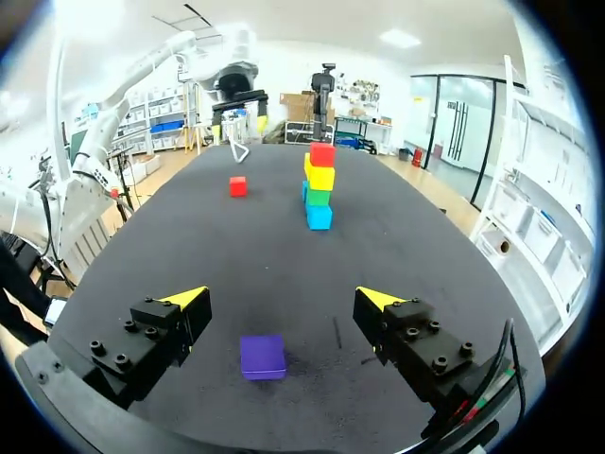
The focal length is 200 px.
Is the red cube at pixel (322, 151) narrow enough for gripper fingers that max out at 20 millimeters? -> no
would the red cube at pixel (322, 151) travel farther from the camera or closer to it on its way to the small purple cube at pixel (263, 359)? -> closer
In the picture, does the path from the small purple cube at pixel (263, 359) to the green cube at pixel (316, 198) go down or up? -> up
Which way does the small purple cube at pixel (263, 359) need to move relative to the camera to reach the green cube at pixel (316, 198), farther or closer? -> farther
With the red cube at pixel (322, 151) as the fixed target, is the small purple cube at pixel (263, 359) moved down or up in the image? -> up
